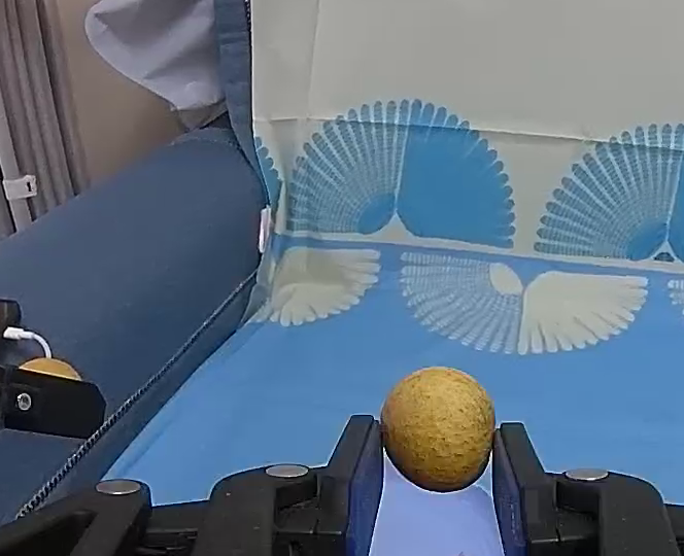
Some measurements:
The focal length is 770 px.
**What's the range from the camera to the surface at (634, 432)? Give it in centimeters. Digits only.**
60.7

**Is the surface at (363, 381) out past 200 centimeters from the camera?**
Nope.

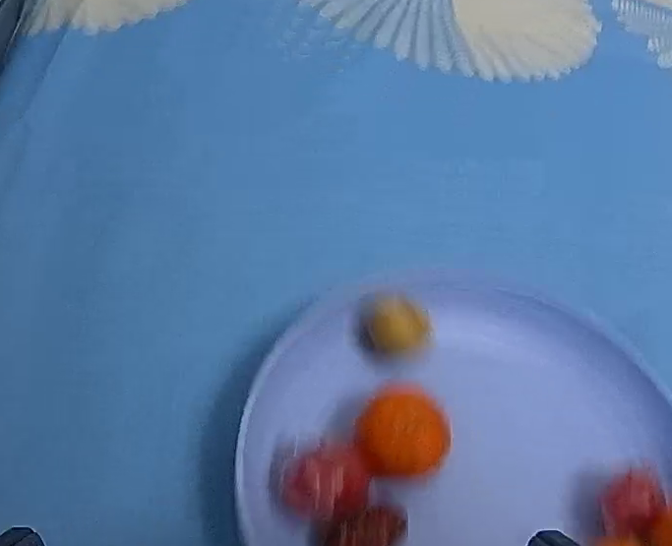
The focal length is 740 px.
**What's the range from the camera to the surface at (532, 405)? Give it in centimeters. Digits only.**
30.7

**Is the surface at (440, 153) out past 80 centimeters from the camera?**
Nope.

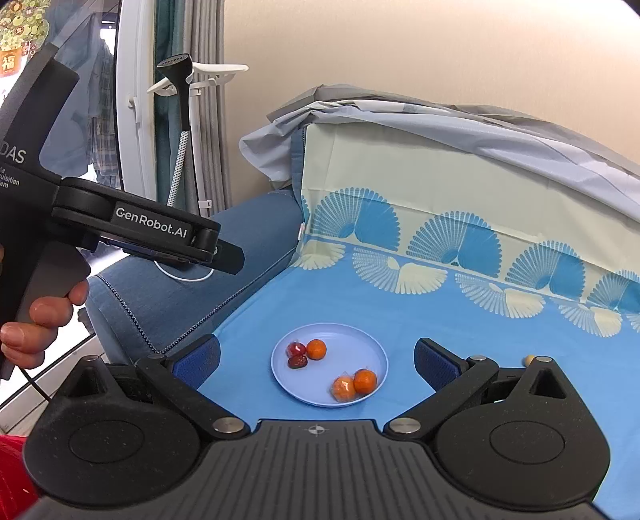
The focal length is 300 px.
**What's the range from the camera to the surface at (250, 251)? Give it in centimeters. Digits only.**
67.6

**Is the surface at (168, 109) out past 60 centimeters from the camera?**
Yep.

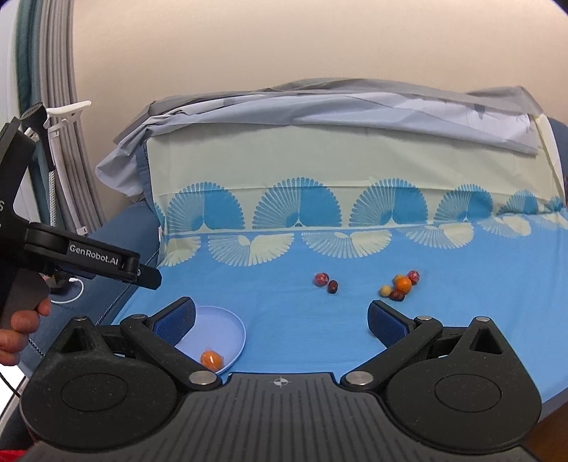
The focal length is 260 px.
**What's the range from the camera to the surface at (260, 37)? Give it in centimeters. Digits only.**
75.6

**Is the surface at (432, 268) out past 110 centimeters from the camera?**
Nope.

